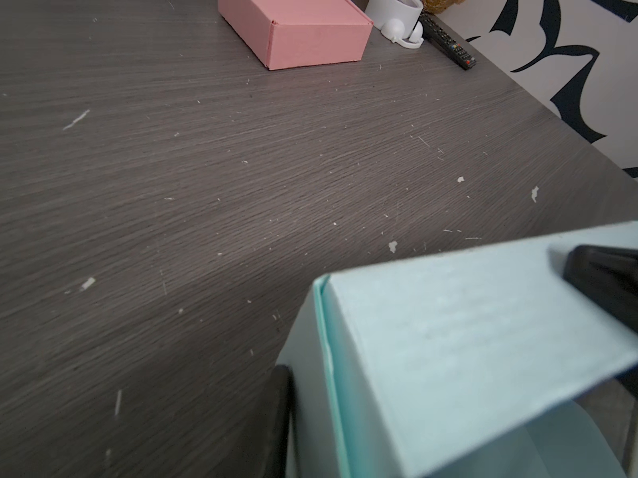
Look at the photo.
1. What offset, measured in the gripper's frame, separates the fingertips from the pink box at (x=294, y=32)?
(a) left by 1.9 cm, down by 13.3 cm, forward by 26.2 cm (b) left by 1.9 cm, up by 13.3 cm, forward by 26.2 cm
b
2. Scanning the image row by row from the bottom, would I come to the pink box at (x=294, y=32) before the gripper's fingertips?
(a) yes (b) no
b
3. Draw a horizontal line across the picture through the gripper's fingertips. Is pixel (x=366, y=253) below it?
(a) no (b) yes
a
